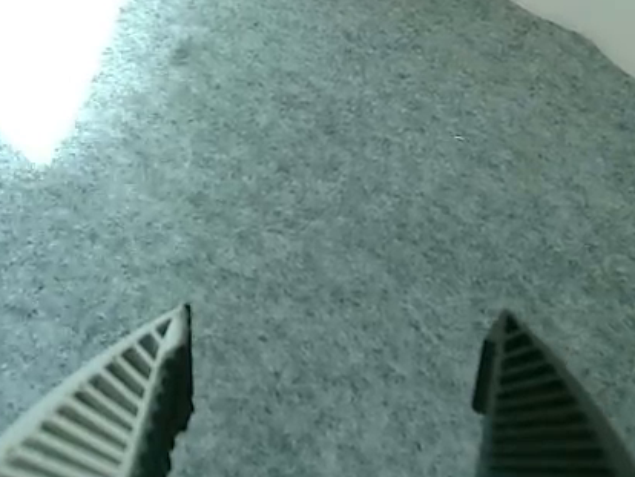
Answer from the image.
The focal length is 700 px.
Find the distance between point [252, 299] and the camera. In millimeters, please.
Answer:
214 mm
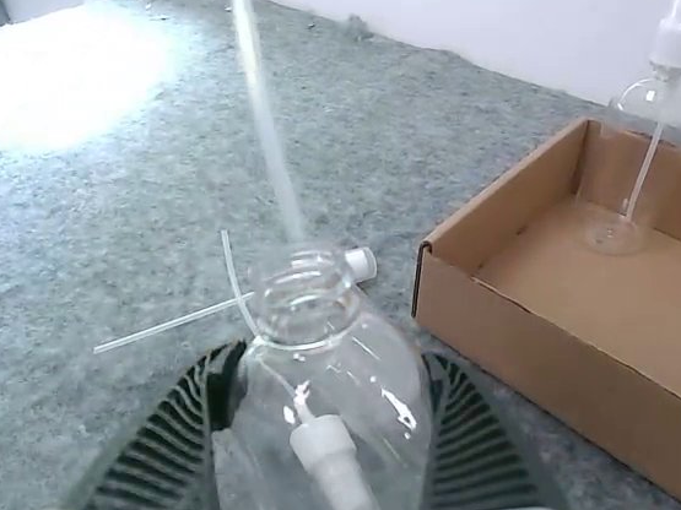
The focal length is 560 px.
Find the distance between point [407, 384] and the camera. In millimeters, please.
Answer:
113 mm
